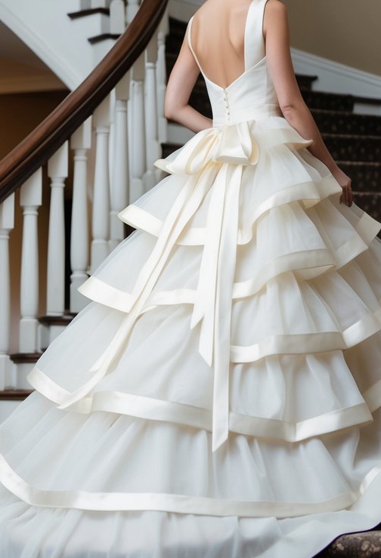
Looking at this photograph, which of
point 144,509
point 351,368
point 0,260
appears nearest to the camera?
point 144,509

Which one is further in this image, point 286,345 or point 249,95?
point 249,95

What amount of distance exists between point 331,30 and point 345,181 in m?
3.26

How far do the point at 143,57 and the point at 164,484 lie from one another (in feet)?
6.42

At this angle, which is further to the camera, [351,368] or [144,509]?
[351,368]

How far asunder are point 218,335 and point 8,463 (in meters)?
0.60

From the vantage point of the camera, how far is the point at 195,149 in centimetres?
245

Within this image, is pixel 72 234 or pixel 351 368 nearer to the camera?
pixel 351 368

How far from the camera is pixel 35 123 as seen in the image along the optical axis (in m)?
7.07

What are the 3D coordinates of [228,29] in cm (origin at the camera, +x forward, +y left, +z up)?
(247, -11, 70)

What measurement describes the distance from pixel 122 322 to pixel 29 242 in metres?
0.75

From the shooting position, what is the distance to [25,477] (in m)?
2.11

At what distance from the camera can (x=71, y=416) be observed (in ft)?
7.16

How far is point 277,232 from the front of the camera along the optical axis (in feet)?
7.32

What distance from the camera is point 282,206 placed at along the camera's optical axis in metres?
2.29

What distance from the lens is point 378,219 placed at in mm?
3832

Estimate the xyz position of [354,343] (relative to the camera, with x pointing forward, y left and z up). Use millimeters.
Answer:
(2173, -397, -157)

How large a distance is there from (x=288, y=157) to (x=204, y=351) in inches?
24.9

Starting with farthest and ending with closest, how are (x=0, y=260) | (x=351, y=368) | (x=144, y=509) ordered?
(x=0, y=260), (x=351, y=368), (x=144, y=509)

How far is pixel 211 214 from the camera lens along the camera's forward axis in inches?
90.6

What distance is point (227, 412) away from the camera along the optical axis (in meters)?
2.00

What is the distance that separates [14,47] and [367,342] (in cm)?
358

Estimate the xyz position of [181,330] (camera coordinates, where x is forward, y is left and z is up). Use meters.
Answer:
(2.16, 0.02, -0.12)
